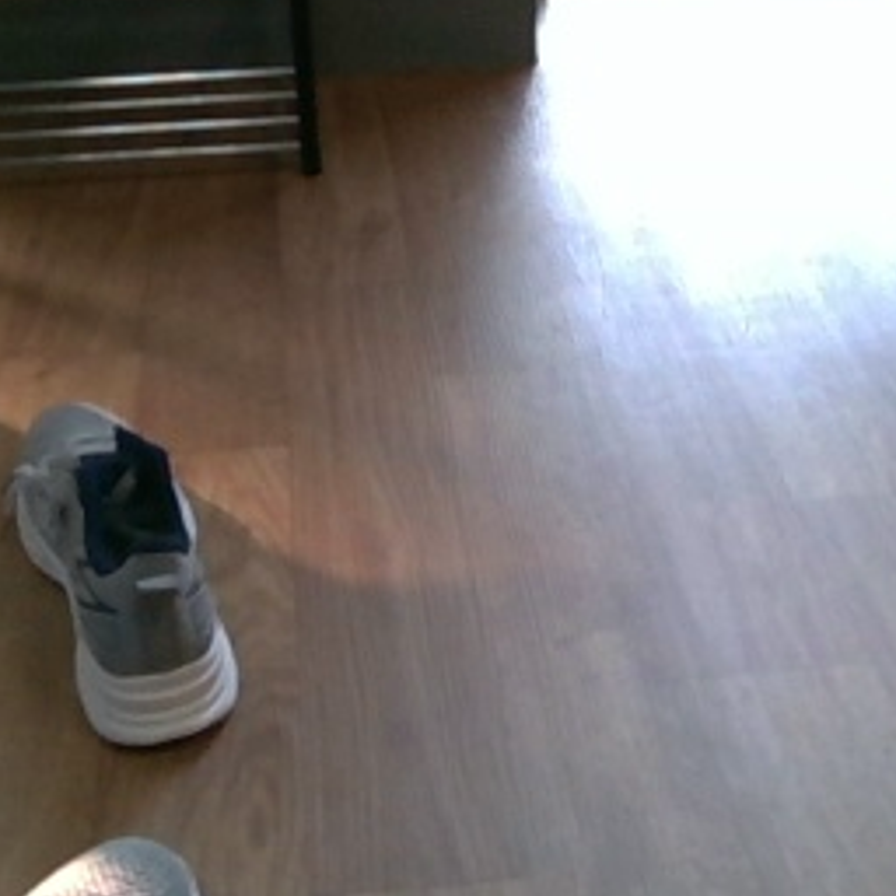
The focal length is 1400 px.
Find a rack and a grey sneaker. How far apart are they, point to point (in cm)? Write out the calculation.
Rack: at (236, 113), depth ~ 142.8 cm
Grey sneaker: at (103, 516), depth ~ 70.5 cm
Offset across the image ~ 33.3 cm
Depth offset = 142.8 - 70.5 = 72.3 cm
Total distance = sqrt(offset across the image**2 + depth offset**2) = sqrt(33.3**2 + 72.3**2) = 79.6 cm
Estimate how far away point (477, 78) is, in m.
1.535
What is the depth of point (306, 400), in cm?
101.6
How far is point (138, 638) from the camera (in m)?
0.715
